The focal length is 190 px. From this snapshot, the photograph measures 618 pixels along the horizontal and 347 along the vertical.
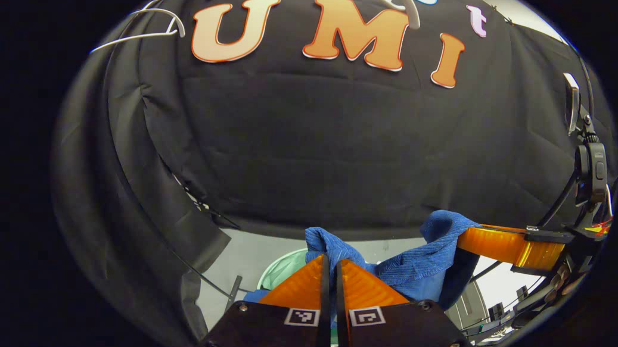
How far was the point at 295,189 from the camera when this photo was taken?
882mm

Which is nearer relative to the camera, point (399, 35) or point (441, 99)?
point (399, 35)

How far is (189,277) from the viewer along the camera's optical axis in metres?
0.69

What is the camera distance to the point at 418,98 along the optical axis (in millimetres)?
562

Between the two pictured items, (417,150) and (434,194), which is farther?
(434,194)

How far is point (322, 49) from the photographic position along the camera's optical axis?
48.6 centimetres

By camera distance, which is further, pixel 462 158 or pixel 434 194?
pixel 434 194

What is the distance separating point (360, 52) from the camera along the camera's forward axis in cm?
48.0

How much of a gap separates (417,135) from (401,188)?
323mm

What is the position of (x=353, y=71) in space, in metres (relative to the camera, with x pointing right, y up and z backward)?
(0.133, 0.379, -0.527)

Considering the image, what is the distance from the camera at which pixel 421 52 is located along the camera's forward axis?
444 mm

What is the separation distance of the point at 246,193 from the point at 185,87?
0.63 meters

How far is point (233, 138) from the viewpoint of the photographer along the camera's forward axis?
0.72 metres

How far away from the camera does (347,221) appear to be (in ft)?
3.37

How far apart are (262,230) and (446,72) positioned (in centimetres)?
127.2

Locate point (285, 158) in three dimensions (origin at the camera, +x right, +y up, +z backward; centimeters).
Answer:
(-9.6, 6.9, -77.5)

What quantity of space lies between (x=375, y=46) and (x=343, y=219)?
94.8 centimetres
